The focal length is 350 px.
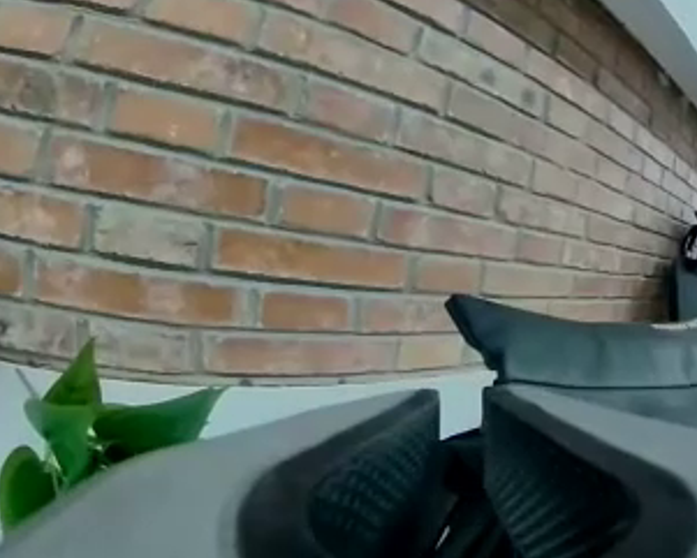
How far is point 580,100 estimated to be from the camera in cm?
45.9

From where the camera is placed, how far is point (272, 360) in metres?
0.431

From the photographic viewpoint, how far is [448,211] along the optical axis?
444mm

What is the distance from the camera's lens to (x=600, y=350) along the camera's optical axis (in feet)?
0.585

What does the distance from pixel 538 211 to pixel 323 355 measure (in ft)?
1.268

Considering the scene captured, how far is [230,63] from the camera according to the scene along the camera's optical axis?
33.0 centimetres

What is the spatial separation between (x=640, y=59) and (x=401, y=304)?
2.371 ft

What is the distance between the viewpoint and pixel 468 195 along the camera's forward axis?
447mm

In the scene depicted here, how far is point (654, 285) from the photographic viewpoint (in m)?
0.686

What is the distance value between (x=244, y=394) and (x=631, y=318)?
2.728 feet

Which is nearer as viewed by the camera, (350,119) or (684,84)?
(350,119)

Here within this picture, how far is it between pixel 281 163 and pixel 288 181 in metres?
0.021

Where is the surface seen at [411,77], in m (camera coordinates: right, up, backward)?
(0.064, 0.243, -0.380)

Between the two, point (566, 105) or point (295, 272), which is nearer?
point (295, 272)

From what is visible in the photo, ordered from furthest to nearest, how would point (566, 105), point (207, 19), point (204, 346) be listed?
point (566, 105)
point (204, 346)
point (207, 19)

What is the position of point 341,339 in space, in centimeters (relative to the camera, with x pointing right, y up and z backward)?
(-1.0, -7.4, -44.9)

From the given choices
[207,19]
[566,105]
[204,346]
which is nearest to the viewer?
[207,19]

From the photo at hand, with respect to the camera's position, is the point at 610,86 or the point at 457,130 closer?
the point at 457,130

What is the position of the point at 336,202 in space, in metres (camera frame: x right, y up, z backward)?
(-0.015, 0.085, -0.401)

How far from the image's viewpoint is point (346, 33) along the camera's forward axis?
34.7 cm

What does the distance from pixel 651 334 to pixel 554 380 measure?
0.129 m

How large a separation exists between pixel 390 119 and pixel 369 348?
288 millimetres

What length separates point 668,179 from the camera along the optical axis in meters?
0.603
